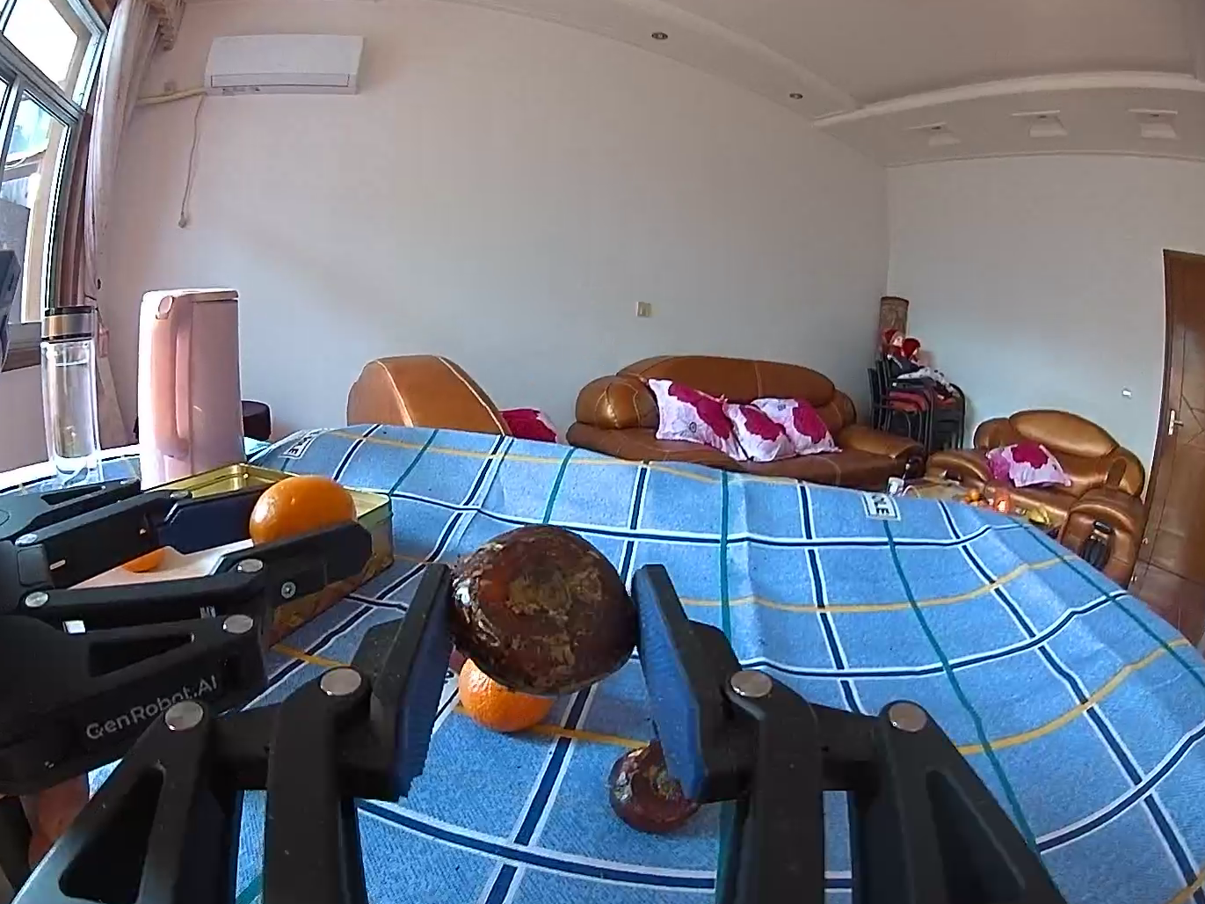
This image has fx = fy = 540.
How wide does the hand have to open to take the brown mottled fruit at [541, 609]? Report lengths in inches. Use a full sentence. -> The estimated width of the brown mottled fruit at [541, 609] is 1.4 inches.
Estimate the distance from the camera to the small orange at [502, 709]. Report lengths in inches. Use a full sentence. -> From the look of it, the small orange at [502, 709] is 8.7 inches from the camera.
I want to know how far the blue checked cloth at [932, 609] is from the brown mottled fruit at [541, 609]. Report lengths in inches. Use a full sentence. -> The real-world distance between the blue checked cloth at [932, 609] and the brown mottled fruit at [541, 609] is approximately 14.3 inches.
